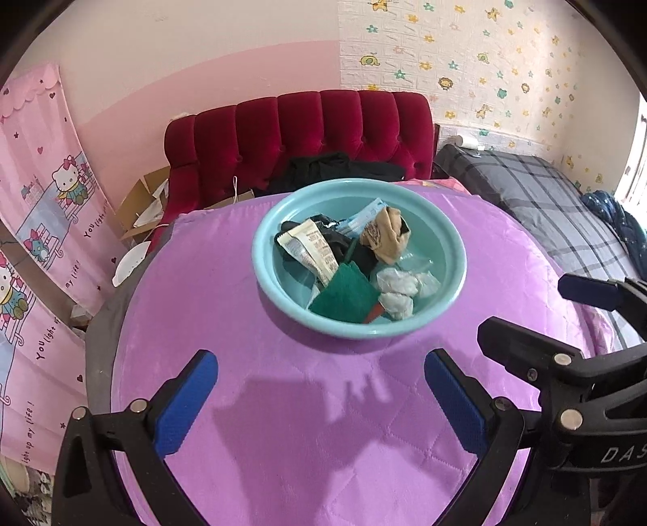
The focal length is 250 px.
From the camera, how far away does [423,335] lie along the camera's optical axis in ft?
1.021

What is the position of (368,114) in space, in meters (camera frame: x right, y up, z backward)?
(0.218, 0.726, -0.898)

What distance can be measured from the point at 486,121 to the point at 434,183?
112.1cm

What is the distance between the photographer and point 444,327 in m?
0.313

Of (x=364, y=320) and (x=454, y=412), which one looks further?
(x=364, y=320)

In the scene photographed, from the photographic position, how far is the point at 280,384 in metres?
0.284

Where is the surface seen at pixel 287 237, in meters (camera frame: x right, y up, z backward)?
(-0.041, 0.056, -0.321)

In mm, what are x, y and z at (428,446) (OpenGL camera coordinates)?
(129, -195, -223)

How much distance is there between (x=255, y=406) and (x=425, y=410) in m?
0.205

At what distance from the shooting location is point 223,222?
467mm

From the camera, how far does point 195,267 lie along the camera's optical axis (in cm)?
39.9

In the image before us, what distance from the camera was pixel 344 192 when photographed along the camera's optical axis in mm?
386

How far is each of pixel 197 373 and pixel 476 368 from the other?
1.068 ft

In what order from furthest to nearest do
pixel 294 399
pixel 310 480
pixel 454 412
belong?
1. pixel 294 399
2. pixel 310 480
3. pixel 454 412

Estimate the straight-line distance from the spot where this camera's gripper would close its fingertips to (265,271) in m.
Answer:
0.160

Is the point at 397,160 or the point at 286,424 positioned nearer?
the point at 286,424

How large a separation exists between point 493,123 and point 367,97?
0.906 m

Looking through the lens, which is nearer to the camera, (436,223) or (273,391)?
(273,391)

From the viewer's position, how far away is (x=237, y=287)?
37.2cm

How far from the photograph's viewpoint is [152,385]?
27.1cm

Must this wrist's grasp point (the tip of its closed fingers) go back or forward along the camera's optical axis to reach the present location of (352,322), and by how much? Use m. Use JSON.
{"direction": "forward", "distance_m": 0.165}

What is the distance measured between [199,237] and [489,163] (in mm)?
1374

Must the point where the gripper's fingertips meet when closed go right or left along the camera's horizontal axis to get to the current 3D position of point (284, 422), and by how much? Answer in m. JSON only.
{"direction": "left", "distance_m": 0.039}

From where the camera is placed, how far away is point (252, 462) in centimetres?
22.3

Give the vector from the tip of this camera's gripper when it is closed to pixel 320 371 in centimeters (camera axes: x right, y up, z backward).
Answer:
(0.2, -7.8, -16.2)

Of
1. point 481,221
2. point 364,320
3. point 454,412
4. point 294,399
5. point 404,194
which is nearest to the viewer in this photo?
point 454,412

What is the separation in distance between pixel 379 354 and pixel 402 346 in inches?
1.33
